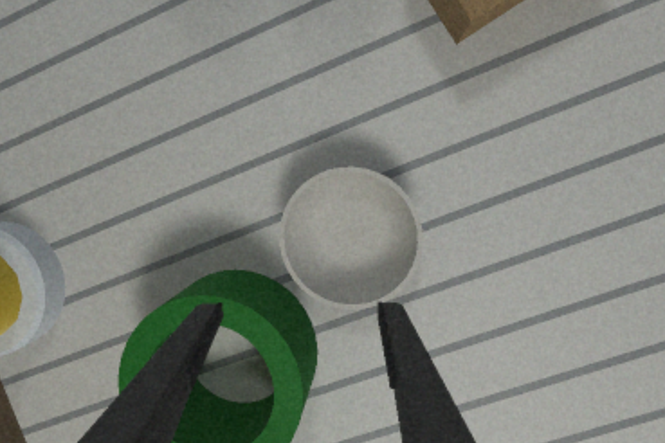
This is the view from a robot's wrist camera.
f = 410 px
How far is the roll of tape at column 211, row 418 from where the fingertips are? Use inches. 7.3 inches
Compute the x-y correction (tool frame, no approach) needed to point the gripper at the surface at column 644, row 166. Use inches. 7.6 inches right and 0.6 inches up
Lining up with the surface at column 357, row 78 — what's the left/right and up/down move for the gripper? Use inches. 1.0 inches right and 2.6 inches up
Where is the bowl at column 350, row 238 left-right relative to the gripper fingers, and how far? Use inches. 0.8 inches right
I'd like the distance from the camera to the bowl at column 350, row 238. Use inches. 10.2 inches
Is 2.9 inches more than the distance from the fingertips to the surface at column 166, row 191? No
